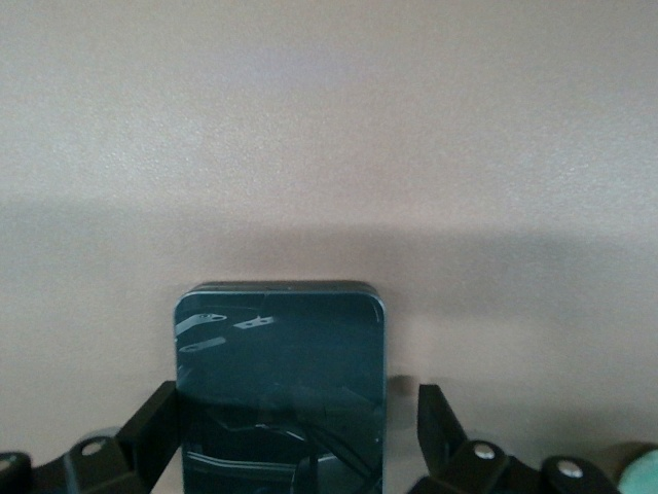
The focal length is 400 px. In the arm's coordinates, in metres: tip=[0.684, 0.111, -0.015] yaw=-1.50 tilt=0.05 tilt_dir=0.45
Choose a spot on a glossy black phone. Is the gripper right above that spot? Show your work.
Glossy black phone: at (281, 351)
Spot straight below the gripper: (305, 393)
Offset right in the picture ≈ -0.006 m
Offset up in the picture ≈ 0.027 m
Picture right, in the arm's axes = (cos(yaw), sin(yaw)) = (cos(-1.50), sin(-1.50)) = (0.071, -0.997)
Picture up, in the arm's axes = (-sin(yaw), cos(yaw)) = (0.997, 0.071)
Move = offset right * picture right + offset up * picture up = -0.006 * (0.071, -0.997) + 0.027 * (0.997, 0.071) = (0.026, 0.008) m
Target = tip + move = (0.684, 0.111) + (0.026, 0.008) = (0.710, 0.119) m
Length of the move = sqrt(0.026^2 + 0.008^2) = 0.027 m
Lined up (within 0.02 m)? 0.027 >= 0.02, so no
